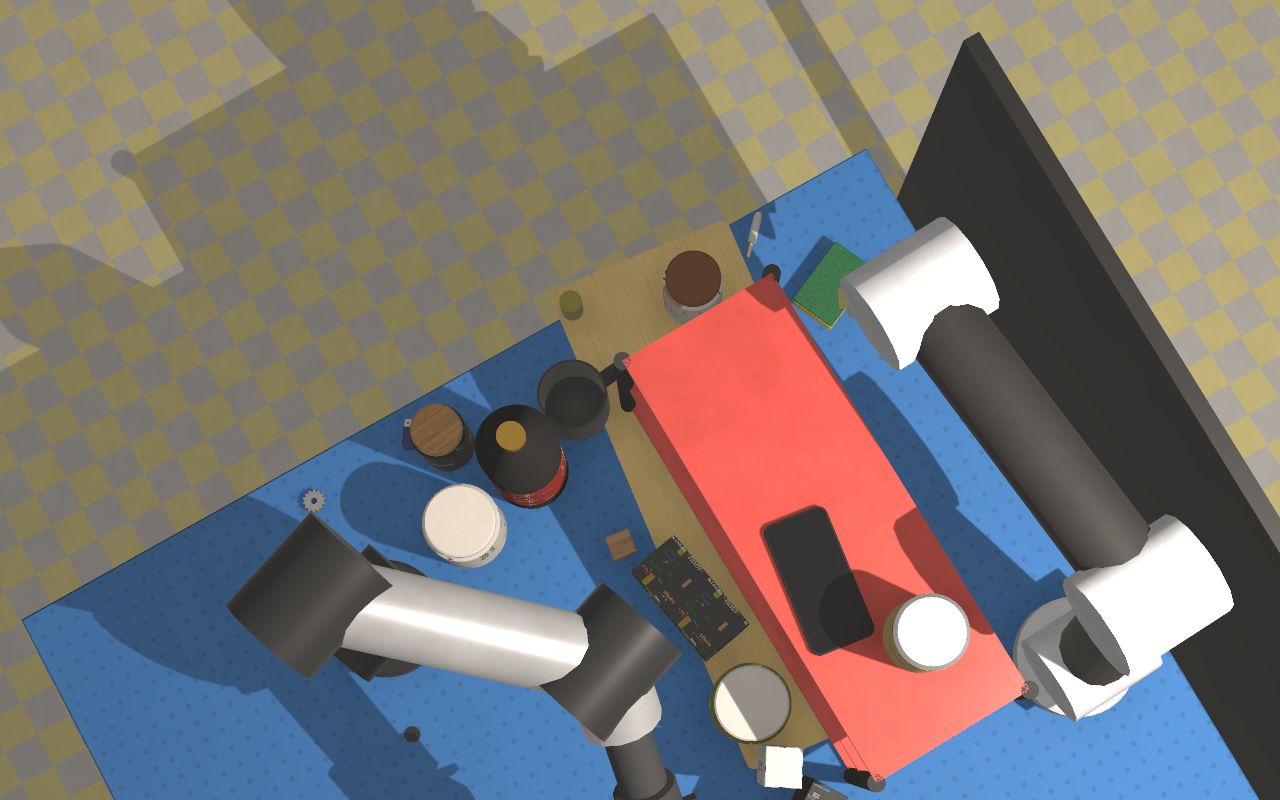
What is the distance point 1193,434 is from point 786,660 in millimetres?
521

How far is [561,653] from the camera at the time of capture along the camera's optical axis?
191.6cm

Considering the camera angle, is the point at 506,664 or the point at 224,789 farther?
the point at 224,789

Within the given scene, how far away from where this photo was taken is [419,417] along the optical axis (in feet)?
7.60

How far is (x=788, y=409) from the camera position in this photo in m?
2.15

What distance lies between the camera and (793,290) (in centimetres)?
247.4

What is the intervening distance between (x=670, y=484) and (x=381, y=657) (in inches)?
16.18

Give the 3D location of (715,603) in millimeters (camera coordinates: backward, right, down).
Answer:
(-2340, 84, 228)

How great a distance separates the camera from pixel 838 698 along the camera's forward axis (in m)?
2.10

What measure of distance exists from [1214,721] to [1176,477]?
588 mm

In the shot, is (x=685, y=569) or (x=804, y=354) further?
(x=685, y=569)

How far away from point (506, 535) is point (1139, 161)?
48.89 inches

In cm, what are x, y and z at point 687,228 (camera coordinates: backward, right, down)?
(-311.0, 7.1, -25.5)

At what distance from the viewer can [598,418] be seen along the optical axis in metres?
2.36

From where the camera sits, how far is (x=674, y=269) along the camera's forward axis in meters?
2.36

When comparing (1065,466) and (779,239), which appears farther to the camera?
(779,239)

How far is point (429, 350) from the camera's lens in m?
3.09

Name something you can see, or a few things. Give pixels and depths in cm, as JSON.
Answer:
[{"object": "jar", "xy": [750, 703], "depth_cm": 226.4}, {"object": "box", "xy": [780, 766], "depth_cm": 218.7}]
